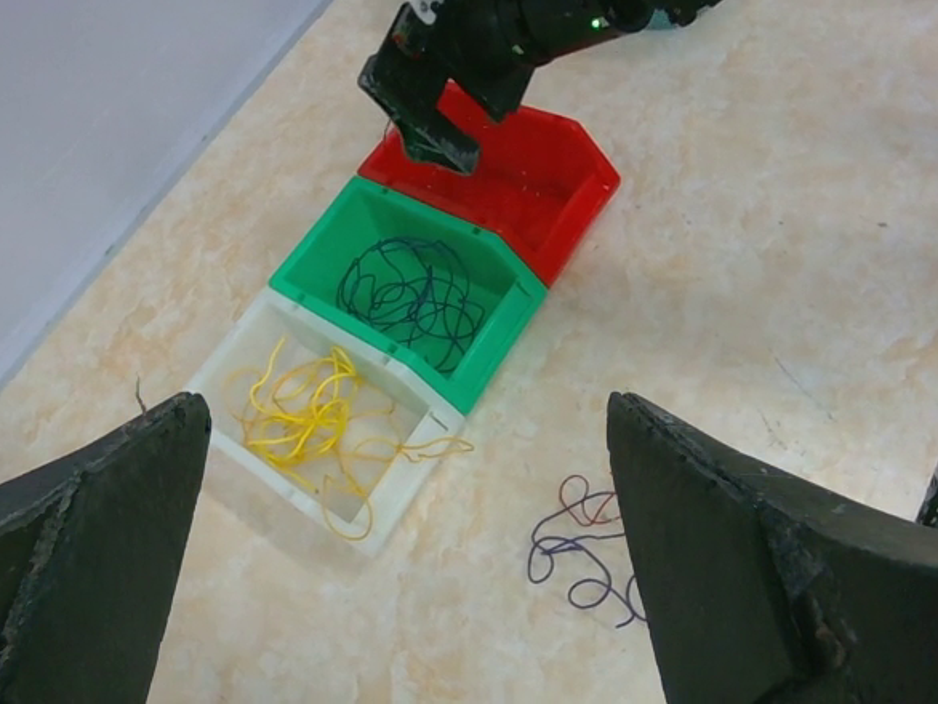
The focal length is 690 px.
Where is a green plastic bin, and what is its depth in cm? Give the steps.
Pixel: (372, 215)
Opposite edges: (320, 219), (511, 345)
Size in the image = sqrt((511 - 320)^2 + (345 - 219)^2) = 229 px
Actual size: about 18.4 cm
Distance from the camera = focal length * actual size / size in the image = 690 * 18.4 / 229 = 55.4 cm
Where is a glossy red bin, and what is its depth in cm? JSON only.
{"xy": [537, 191], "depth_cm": 62.2}
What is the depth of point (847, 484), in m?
0.456
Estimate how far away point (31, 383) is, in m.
0.659
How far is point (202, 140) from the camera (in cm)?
76.3
